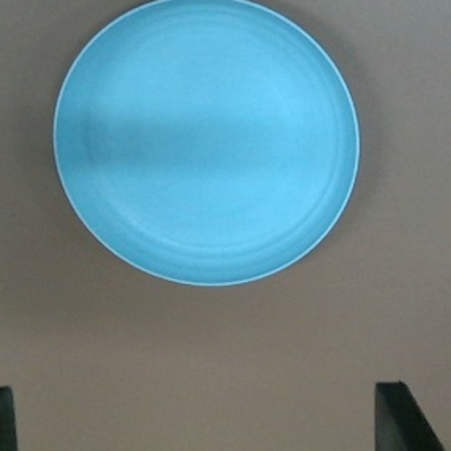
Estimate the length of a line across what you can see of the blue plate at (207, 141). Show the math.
Actual span ≈ 20.7 cm
Opposite edges: (52, 140), (358, 140)
Span in pixels = 358 - 52 = 306 px
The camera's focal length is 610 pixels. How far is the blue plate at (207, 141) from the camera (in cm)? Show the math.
Distance = focal length · actual span / span in pixels = 610 · 20.7 / 306 = 41.3 cm
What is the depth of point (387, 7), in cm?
38.2
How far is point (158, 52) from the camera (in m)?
0.401
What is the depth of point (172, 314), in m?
0.471
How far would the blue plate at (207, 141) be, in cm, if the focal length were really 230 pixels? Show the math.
Distance = focal length · actual span / span in pixels = 230 · 20.7 / 306 = 15.6 cm
